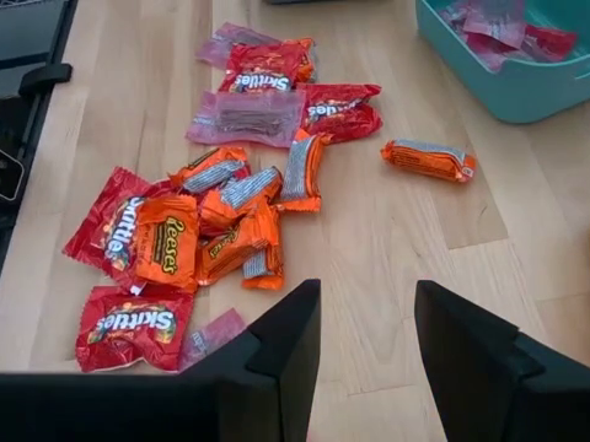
Which of the spot at pixel (97, 316) and the spot at pixel (114, 44) is at the front, depth-wise? Reply in plain English.
Answer:
Of the spot at pixel (97, 316) and the spot at pixel (114, 44), the one in front from the camera's view is the spot at pixel (97, 316).
How far away from the viewer does the spot at pixel (536, 235) sit? Reply in plain English.
Answer:
In this image, the depth of the spot at pixel (536, 235) is roughly 284 mm.
Between the spot at pixel (255, 123) and the spot at pixel (114, 44), what's the distance? Reply in plain English.
Answer:
Between the spot at pixel (255, 123) and the spot at pixel (114, 44), the distance is 240 mm.
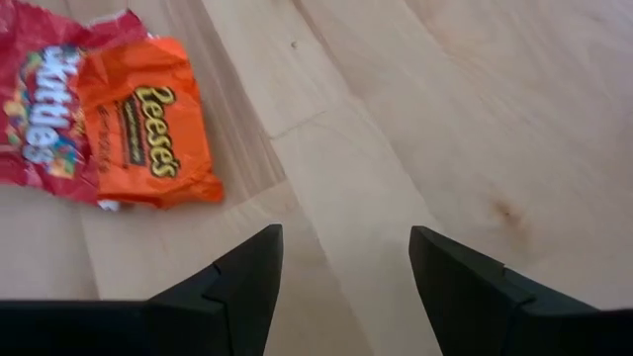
How far away from the viewer does the spot at pixel (300, 155) sit? Reply in plain English.
Answer:
In this image, the depth of the spot at pixel (300, 155) is roughly 145 mm.
Between the spot at pixel (203, 253) and the spot at pixel (557, 258), what's the distance? Reply in plain English.
Answer:
Between the spot at pixel (203, 253) and the spot at pixel (557, 258), the distance is 144 mm.
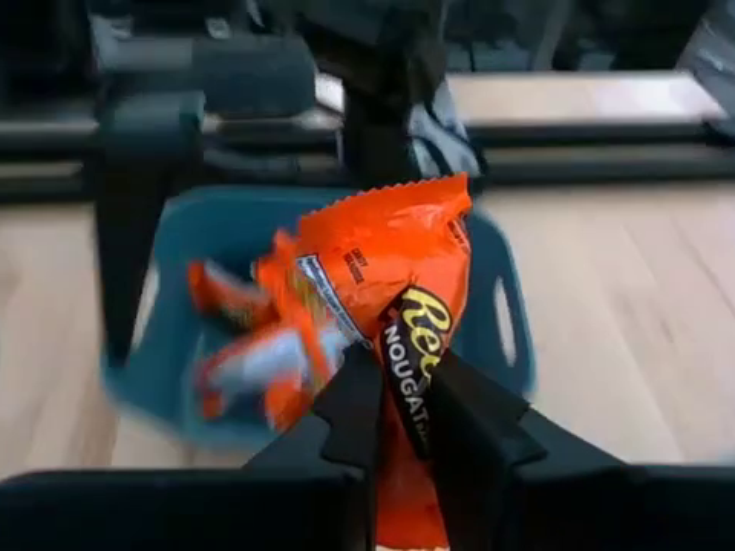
How far away from the viewer does the spot at pixel (71, 69) sit? Reply in plain English.
Answer:
In this image, the depth of the spot at pixel (71, 69) is roughly 138 mm.
Between the spot at pixel (645, 380) and the spot at pixel (288, 60), what's the distance? Reply in plain English.
Answer:
Between the spot at pixel (645, 380) and the spot at pixel (288, 60), the distance is 302 mm.
